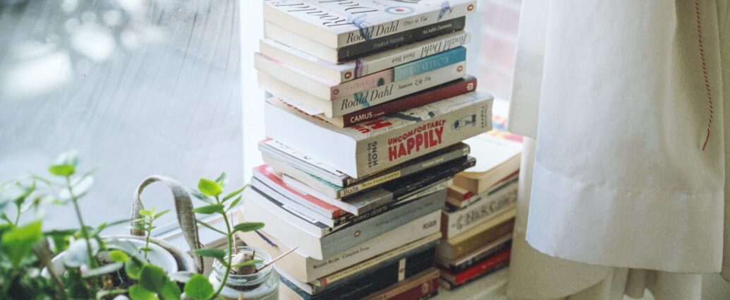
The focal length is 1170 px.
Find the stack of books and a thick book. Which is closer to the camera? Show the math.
Stack of books: pixel (480, 211), depth ≈ 150.2 cm
Thick book: pixel (380, 133), depth ≈ 126.6 cm
Compare the depths: 126.6 < 150.2
Answer: thick book
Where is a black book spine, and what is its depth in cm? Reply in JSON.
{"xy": [410, 187], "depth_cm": 133.4}
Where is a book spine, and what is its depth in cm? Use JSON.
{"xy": [418, 134], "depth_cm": 130.5}
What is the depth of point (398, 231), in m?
1.374
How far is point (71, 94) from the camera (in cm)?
132.4
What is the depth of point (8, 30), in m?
1.254
